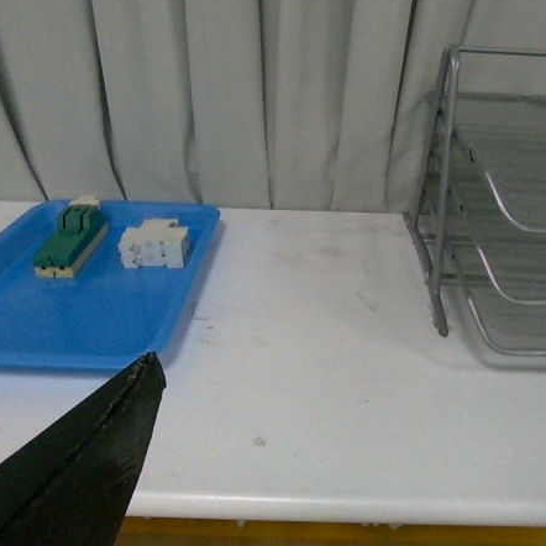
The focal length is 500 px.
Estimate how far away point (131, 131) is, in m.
0.677
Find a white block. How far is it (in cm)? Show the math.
Position in the image: (156, 246)
Edges: (119, 243), (189, 243)
Apparent size = 189 - 119 = 70 px
Real size ≈ 8.4 cm
Depth = focal length · real size / apparent size = 500 · 8.4 / 70 = 60.0 cm
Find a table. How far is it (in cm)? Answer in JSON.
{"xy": [310, 362], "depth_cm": 47.6}
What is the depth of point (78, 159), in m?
0.706
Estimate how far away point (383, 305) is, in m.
0.557
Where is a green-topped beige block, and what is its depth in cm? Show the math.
Position in the image: (69, 241)
Edges: (55, 228), (91, 255)
Apparent size = √((91 - 55)² + (255 - 228)²) = 45 px
Real size ≈ 5.9 cm
Depth = focal length · real size / apparent size = 500 · 5.9 / 45 = 65.6 cm
